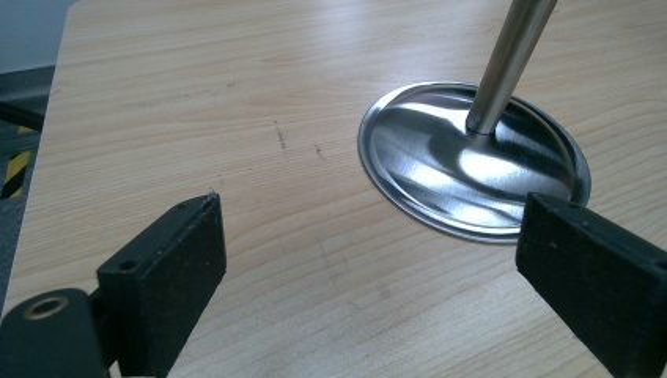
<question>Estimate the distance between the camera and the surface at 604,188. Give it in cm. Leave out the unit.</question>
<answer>20.8</answer>
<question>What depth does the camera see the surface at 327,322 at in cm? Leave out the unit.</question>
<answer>15.5</answer>
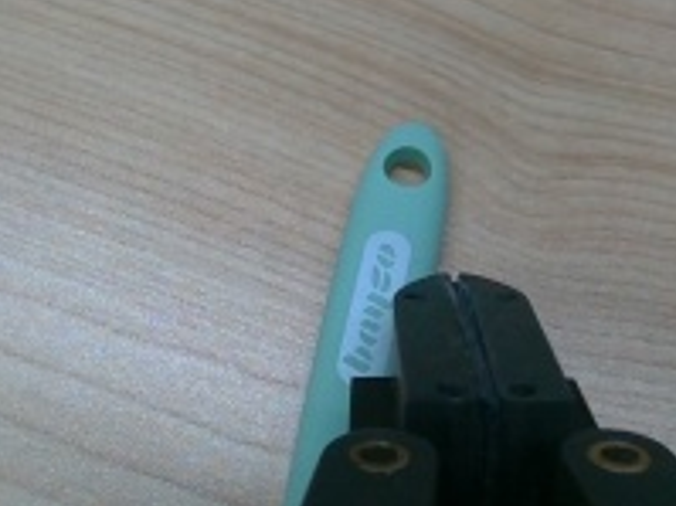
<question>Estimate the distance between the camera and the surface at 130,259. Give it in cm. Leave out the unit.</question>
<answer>12.1</answer>
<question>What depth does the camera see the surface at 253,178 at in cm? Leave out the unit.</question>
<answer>12.6</answer>
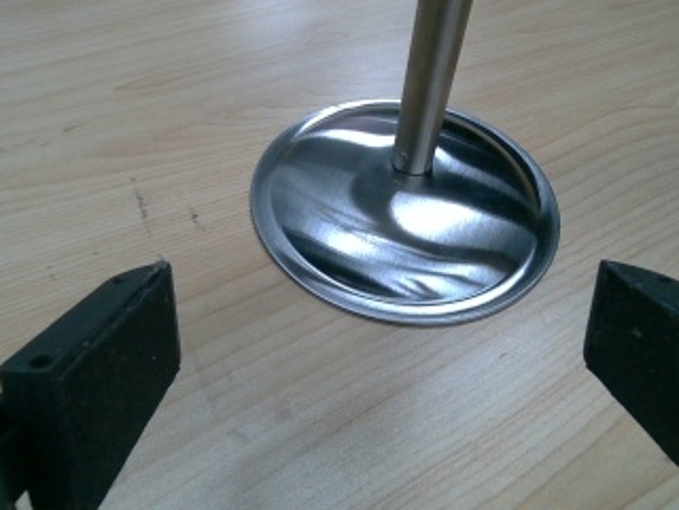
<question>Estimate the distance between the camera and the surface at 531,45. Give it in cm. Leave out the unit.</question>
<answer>31.9</answer>
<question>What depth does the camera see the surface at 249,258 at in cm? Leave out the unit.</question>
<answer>20.1</answer>
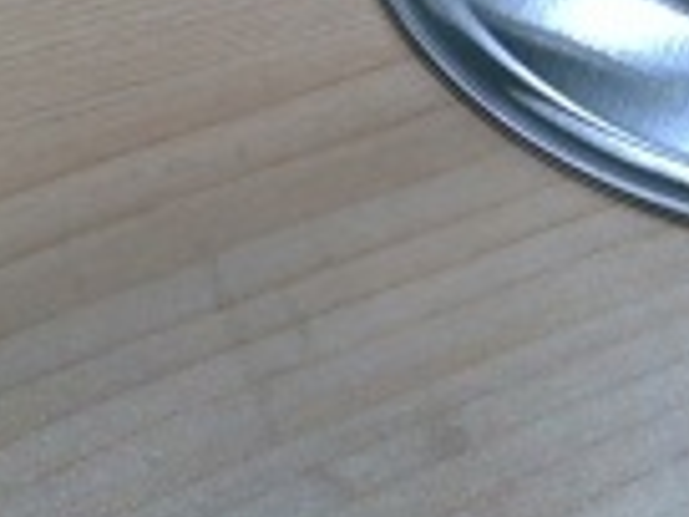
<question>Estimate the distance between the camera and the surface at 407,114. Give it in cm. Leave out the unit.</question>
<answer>17.4</answer>
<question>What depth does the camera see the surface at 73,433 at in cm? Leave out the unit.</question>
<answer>14.5</answer>
